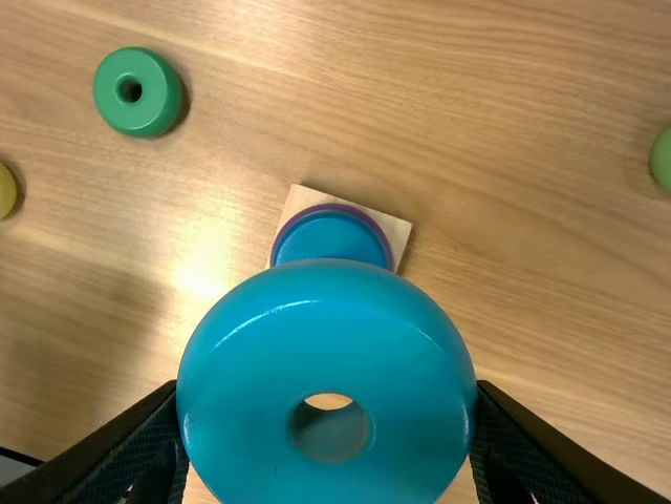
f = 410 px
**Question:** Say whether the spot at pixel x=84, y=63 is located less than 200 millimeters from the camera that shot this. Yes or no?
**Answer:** No

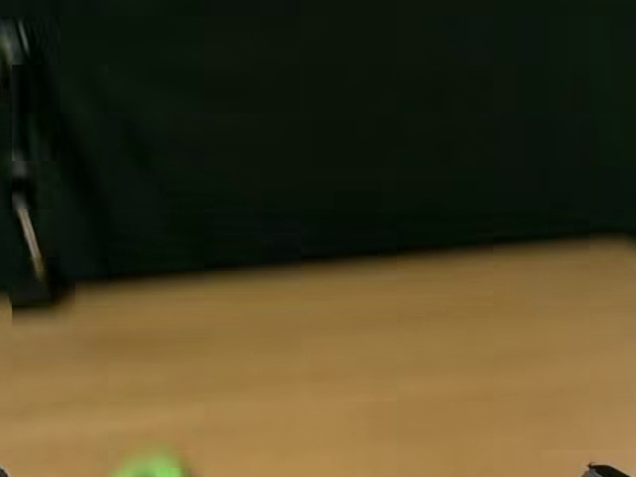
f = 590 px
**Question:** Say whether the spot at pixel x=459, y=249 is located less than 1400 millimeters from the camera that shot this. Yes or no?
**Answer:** Yes

